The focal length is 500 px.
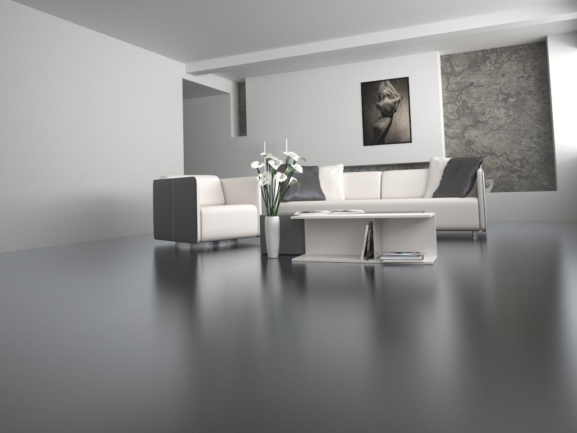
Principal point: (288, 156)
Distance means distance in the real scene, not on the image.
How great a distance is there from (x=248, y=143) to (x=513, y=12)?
4.60 metres

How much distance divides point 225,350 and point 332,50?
217 inches

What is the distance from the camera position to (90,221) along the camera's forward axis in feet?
18.9

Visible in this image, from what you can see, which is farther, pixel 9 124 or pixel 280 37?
pixel 280 37

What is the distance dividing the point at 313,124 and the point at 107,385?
6.96 metres

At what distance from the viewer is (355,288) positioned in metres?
2.48

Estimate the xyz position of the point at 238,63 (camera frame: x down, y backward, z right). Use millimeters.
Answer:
(-1361, -7223, -734)

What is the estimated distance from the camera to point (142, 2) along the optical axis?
5.15 meters

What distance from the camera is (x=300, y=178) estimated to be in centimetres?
578

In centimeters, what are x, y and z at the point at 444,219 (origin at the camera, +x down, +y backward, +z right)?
(62, -489, 154)

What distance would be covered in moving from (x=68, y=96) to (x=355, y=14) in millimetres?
3383

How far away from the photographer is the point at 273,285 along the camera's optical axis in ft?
8.68

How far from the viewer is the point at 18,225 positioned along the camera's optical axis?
491 cm

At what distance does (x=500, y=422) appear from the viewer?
1.03 m

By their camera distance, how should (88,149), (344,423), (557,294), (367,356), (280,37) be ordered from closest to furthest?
(344,423) → (367,356) → (557,294) → (88,149) → (280,37)

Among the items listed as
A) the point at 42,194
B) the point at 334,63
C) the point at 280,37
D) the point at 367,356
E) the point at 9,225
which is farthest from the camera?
the point at 334,63

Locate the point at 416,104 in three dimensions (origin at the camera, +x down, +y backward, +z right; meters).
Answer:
(-0.79, -7.44, 1.92)

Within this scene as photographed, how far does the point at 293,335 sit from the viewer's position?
1.70 m

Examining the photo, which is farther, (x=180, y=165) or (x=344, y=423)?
(x=180, y=165)

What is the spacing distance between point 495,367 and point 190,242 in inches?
140

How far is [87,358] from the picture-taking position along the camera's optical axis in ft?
5.03

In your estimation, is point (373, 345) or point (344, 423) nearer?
point (344, 423)

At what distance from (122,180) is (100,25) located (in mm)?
1898
